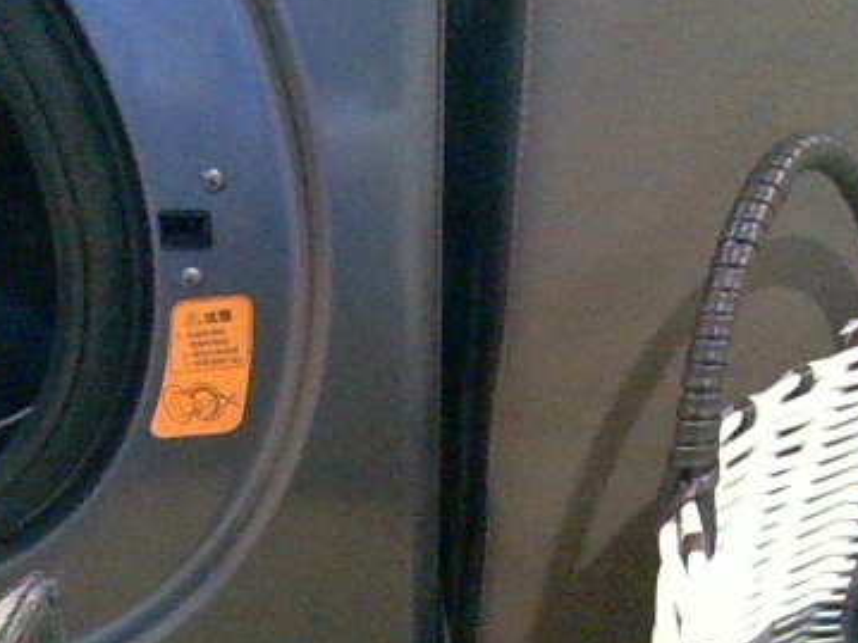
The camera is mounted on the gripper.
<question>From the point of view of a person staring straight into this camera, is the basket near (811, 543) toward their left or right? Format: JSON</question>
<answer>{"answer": "left"}</answer>
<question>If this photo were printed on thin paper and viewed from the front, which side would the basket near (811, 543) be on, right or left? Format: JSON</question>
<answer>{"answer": "right"}</answer>
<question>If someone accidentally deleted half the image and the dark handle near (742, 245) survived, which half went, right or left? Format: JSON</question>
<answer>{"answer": "left"}</answer>
